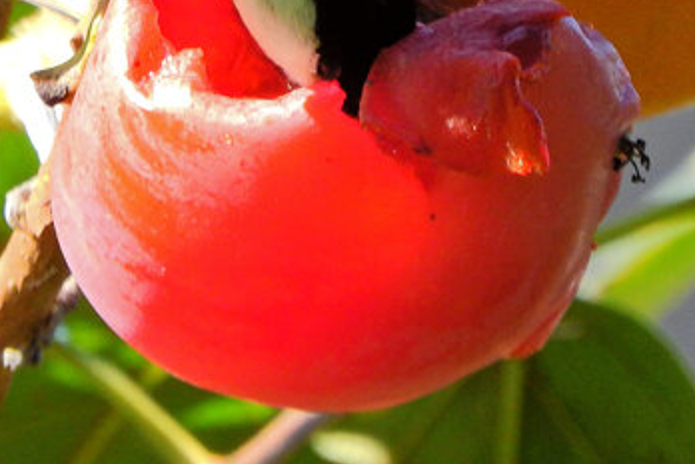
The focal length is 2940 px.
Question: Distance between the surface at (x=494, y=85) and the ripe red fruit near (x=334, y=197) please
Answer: 0.8 in.

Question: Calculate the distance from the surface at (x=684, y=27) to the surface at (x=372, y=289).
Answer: 3.4 in.

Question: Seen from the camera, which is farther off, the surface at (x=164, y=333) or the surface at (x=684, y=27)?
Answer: The surface at (x=684, y=27).

